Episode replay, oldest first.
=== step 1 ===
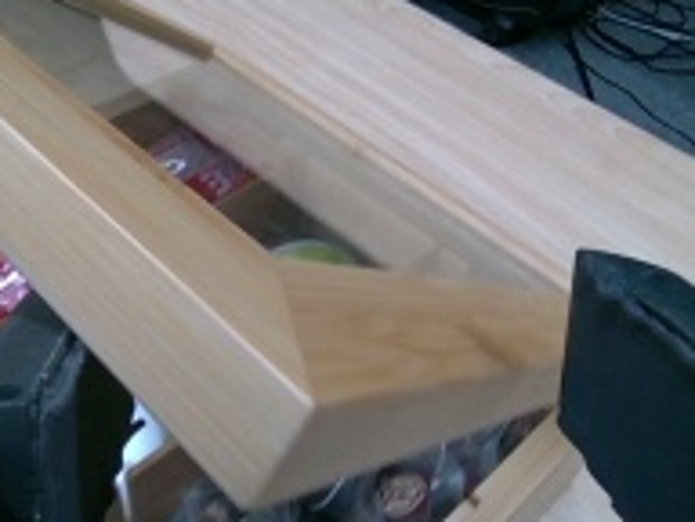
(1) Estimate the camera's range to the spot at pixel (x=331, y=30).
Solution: approximately 53.1 centimetres
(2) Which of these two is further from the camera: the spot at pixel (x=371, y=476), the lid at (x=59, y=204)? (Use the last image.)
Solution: the spot at pixel (x=371, y=476)
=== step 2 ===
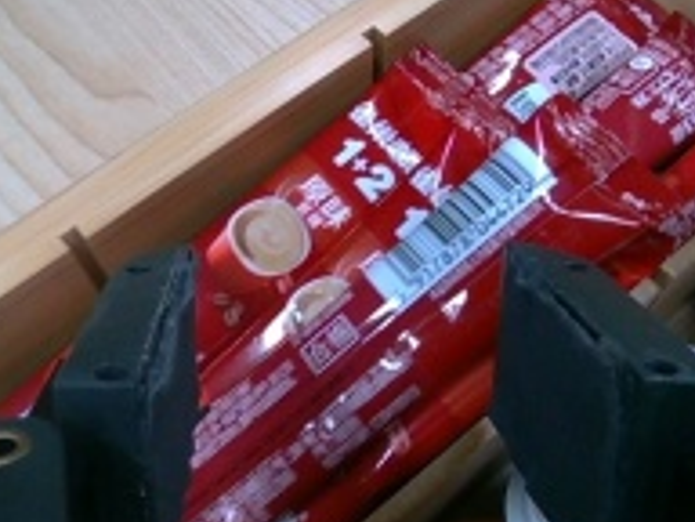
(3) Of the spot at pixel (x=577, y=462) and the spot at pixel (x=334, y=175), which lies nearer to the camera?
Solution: the spot at pixel (x=577, y=462)
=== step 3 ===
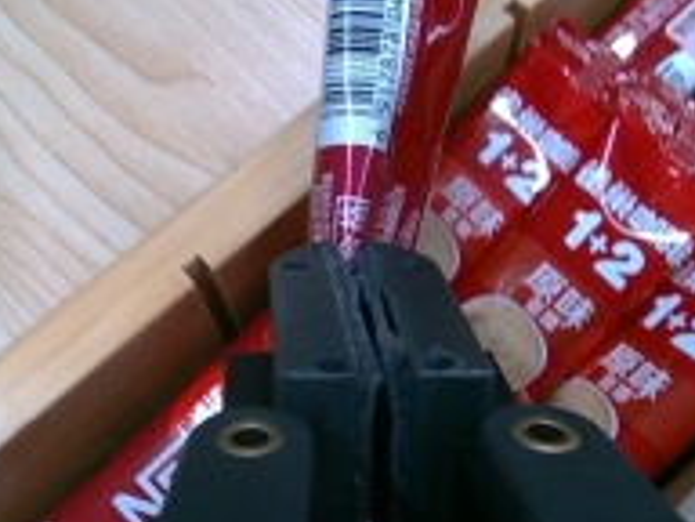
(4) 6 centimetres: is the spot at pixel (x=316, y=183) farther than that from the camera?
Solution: yes
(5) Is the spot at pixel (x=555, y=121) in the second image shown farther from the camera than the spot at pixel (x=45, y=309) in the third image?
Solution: no
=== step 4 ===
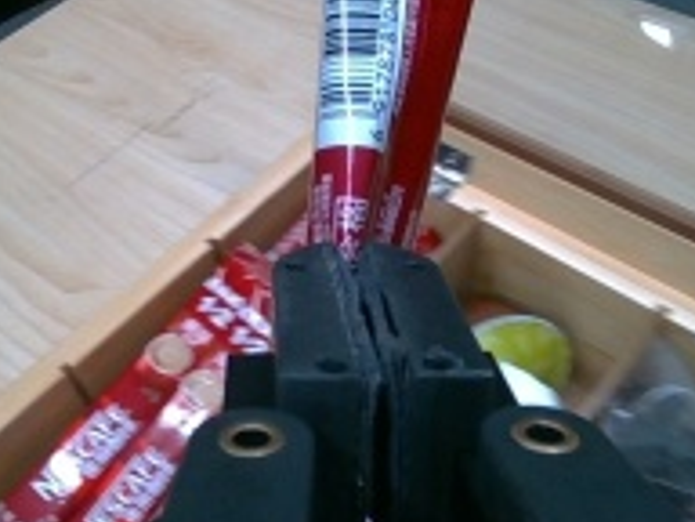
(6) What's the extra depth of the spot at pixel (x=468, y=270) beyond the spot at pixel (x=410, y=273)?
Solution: approximately 20.4 centimetres
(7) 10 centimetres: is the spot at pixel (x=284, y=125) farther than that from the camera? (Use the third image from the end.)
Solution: yes
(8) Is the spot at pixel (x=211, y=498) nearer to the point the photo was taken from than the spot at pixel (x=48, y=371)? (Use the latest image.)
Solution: yes
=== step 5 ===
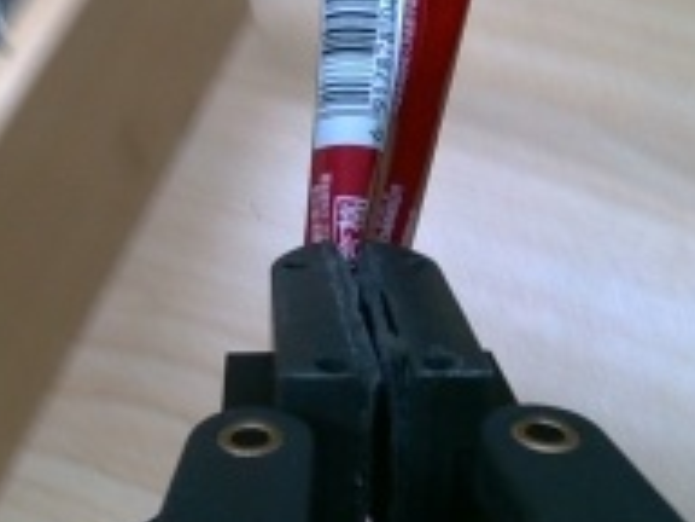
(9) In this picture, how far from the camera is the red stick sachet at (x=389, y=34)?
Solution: approximately 10.2 centimetres
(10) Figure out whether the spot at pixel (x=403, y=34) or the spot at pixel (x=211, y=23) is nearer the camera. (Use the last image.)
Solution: the spot at pixel (x=403, y=34)
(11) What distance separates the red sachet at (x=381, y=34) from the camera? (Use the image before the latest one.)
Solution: approximately 10.6 centimetres
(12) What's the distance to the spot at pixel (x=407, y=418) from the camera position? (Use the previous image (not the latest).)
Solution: approximately 7.6 centimetres
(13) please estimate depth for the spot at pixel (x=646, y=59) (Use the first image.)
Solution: approximately 183.3 centimetres
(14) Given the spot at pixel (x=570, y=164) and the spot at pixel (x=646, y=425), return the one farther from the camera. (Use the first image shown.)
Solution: the spot at pixel (x=570, y=164)
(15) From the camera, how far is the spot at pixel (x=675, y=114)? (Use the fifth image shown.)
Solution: approximately 23.0 centimetres
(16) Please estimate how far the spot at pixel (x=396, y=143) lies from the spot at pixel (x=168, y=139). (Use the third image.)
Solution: approximately 12.3 centimetres
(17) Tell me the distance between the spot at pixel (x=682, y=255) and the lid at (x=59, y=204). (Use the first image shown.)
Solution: approximately 39.4 centimetres
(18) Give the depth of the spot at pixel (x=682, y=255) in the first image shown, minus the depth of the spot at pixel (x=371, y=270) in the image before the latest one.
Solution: 32.0 centimetres
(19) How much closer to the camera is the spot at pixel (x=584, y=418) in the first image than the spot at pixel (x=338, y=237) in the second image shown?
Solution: 5.0 centimetres
